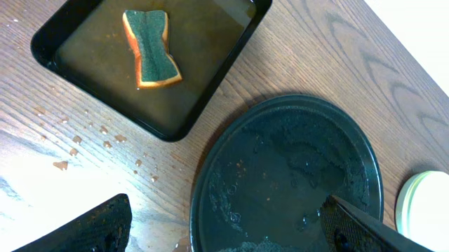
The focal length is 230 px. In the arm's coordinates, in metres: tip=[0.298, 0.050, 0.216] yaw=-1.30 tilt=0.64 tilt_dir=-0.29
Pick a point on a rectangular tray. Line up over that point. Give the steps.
Rectangular tray: at (209, 32)
Going straight down, the gripper lands at: (162, 163)
Error right in the image ~ 0.059 m
Error up in the image ~ 0.190 m
Image right, in the arm's axes = (cos(yaw), sin(yaw)) = (cos(-1.30), sin(-1.30)) = (0.267, -0.964)
Image up, in the arm's axes = (-sin(yaw), cos(yaw)) = (0.964, 0.267)
Move = error right * image right + error up * image up = 0.059 * (0.267, -0.964) + 0.190 * (0.964, 0.267) = (0.199, -0.006) m
Target = tip + move = (0.298, 0.050) + (0.199, -0.006) = (0.497, 0.044) m
Length of the move = sqrt(0.199**2 + (-0.006)**2) = 0.199 m
Already lined up (within 0.02 m)? 0.199 >= 0.02, so no
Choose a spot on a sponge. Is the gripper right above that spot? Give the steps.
Sponge: at (145, 24)
Going straight down, the gripper lands at: (162, 163)
Error right in the image ~ -0.031 m
Error up in the image ~ 0.169 m
Image right, in the arm's axes = (cos(yaw), sin(yaw)) = (cos(-1.30), sin(-1.30)) = (0.267, -0.964)
Image up, in the arm's axes = (-sin(yaw), cos(yaw)) = (0.964, 0.267)
Move = error right * image right + error up * image up = -0.031 * (0.267, -0.964) + 0.169 * (0.964, 0.267) = (0.155, 0.075) m
Target = tip + move = (0.298, 0.050) + (0.155, 0.075) = (0.453, 0.125) m
Length of the move = sqrt(0.155**2 + 0.075**2) = 0.172 m
Lined up (within 0.02 m)? 0.172 >= 0.02, so no
